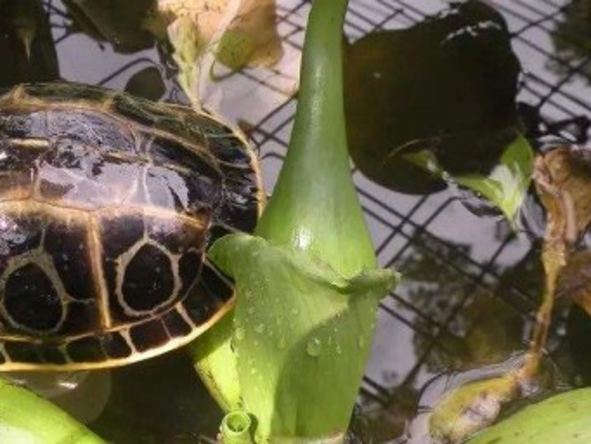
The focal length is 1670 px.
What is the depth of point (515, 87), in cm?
63.3
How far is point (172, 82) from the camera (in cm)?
64.1
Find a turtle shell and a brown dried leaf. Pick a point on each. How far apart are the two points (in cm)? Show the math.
Turtle shell: at (51, 229), depth ≈ 52.9 cm
Brown dried leaf: at (567, 191), depth ≈ 58.9 cm
Difference across the image ≈ 18.1 cm
Depth difference = 58.9 - 52.9 = 6.0 cm
Total distance = √(difference across the image² + depth difference²) = √(18.1² + 6.0²) = 19.1 cm
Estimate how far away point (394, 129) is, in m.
0.627
